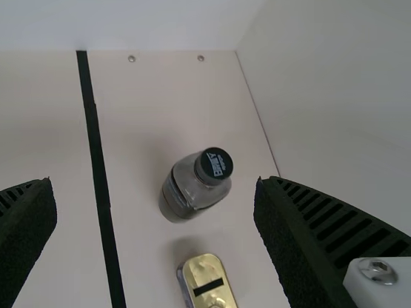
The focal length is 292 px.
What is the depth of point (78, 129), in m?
0.462
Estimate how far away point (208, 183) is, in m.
0.310
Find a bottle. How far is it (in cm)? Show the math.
Pixel: (195, 186)
Edges: (182, 158), (209, 207)
Span in pixels = √((209 - 182)² + (207 - 158)²) = 56 px
Physical span ≈ 6.6 cm
Depth = focal length × physical span / span in pixels = 292 × 6.6 / 56 = 34.4 cm
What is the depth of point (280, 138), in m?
0.514
